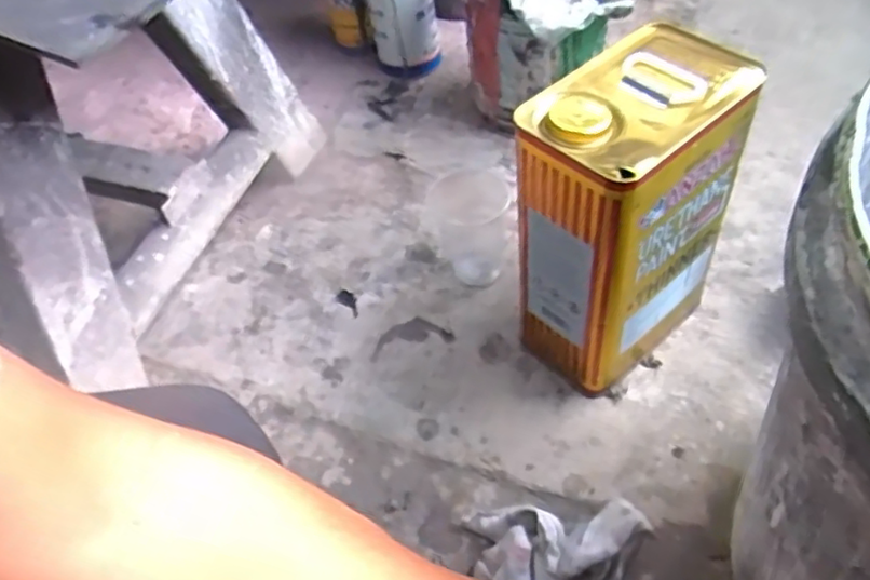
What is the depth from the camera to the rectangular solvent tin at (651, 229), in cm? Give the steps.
Edge pixels: (668, 23), (564, 377)
Physical size parallel to the image plane ≈ 30.8 cm
Size in pixels = √((668 − 564)² + (377 − 23)²) = 369 px
Focal length ≈ 710 px
Distance = focal length × physical size / size in pixels = 710 × 30.8 / 369 = 59.3 cm
